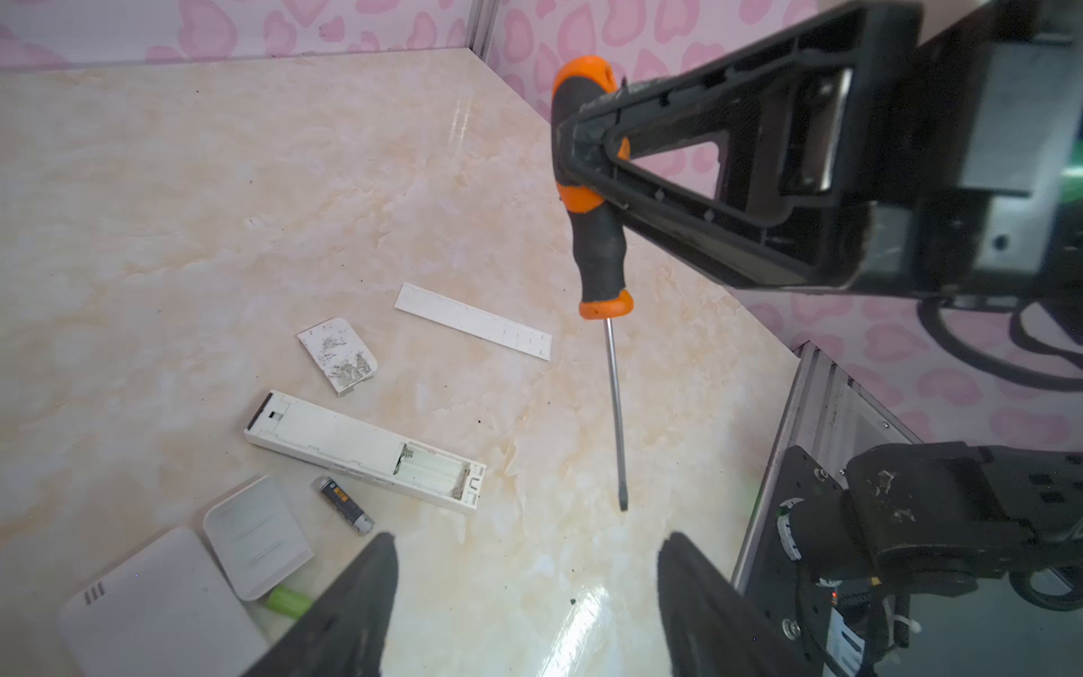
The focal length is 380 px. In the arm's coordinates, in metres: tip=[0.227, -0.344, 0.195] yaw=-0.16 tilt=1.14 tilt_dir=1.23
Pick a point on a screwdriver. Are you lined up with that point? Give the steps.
Screwdriver: at (584, 80)
Spot straight below the gripper: (414, 607)
Error right in the image ~ -0.002 m
Error up in the image ~ 0.116 m
Image right, in the arm's axes = (cos(yaw), sin(yaw)) = (cos(-0.16), sin(-0.16)) = (0.987, -0.159)
Image up, in the arm's axes = (-sin(yaw), cos(yaw)) = (0.159, 0.987)
Move = error right * image right + error up * image up = -0.002 * (0.987, -0.159) + 0.116 * (0.159, 0.987) = (0.016, 0.115) m
Goal = tip + move = (0.227, -0.344) + (0.016, 0.115) = (0.243, -0.229) m
Distance to move = sqrt(0.016**2 + 0.115**2) = 0.116 m
Lined up (within 0.02 m)? 0.116 >= 0.02, so no
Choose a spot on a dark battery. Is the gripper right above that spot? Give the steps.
Dark battery: at (325, 485)
Spot straight below the gripper: (414, 607)
Error right in the image ~ -0.067 m
Error up in the image ~ 0.059 m
Image right, in the arm's axes = (cos(yaw), sin(yaw)) = (cos(-0.16), sin(-0.16)) = (0.987, -0.159)
Image up, in the arm's axes = (-sin(yaw), cos(yaw)) = (0.159, 0.987)
Move = error right * image right + error up * image up = -0.067 * (0.987, -0.159) + 0.059 * (0.159, 0.987) = (-0.057, 0.069) m
Goal = tip + move = (0.227, -0.344) + (-0.057, 0.069) = (0.170, -0.275) m
Distance to move = sqrt((-0.057)**2 + 0.069**2) = 0.089 m
Lined up (within 0.02 m)? 0.089 >= 0.02, so no
